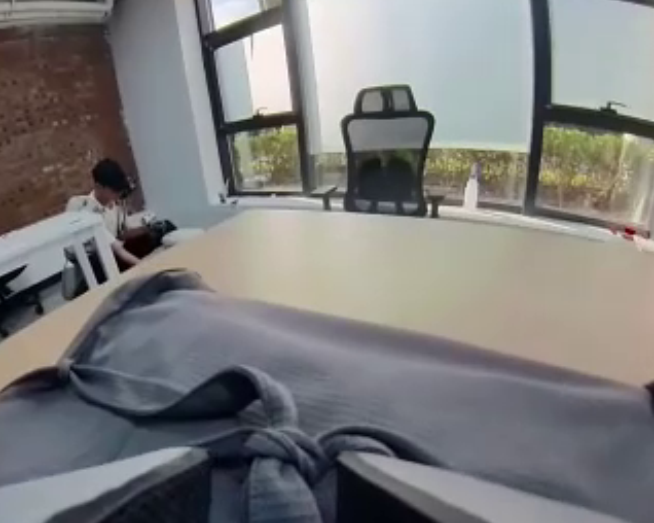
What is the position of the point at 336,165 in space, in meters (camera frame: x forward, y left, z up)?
(2.543, -0.086, 0.784)

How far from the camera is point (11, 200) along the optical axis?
1905 millimetres

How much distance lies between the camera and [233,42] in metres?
2.383

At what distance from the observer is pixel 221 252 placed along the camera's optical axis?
1.699 ft

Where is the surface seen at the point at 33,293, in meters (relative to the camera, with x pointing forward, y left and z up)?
(2.085, 2.685, -0.221)

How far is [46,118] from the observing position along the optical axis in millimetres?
2090

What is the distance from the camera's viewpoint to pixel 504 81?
1788 mm

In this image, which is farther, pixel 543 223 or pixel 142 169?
pixel 142 169

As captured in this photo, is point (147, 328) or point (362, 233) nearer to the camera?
point (147, 328)

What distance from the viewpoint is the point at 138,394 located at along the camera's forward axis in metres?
0.167

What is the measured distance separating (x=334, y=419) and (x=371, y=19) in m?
2.574

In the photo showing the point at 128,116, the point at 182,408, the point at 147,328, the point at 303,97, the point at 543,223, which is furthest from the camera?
the point at 128,116

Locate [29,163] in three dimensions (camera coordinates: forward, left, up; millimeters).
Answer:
(2017, 2630, 1002)

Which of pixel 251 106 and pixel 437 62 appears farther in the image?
pixel 251 106

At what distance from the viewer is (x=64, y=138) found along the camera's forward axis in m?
2.295

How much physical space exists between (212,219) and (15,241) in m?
2.078

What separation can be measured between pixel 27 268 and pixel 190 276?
119.27 inches

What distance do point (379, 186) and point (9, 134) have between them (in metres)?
3.108

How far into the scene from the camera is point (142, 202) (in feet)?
10.615

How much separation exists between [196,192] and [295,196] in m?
1.021

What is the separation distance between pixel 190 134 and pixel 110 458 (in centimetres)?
300.9

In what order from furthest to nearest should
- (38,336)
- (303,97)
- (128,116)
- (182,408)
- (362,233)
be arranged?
(128,116)
(303,97)
(362,233)
(38,336)
(182,408)

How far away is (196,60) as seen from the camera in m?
2.418
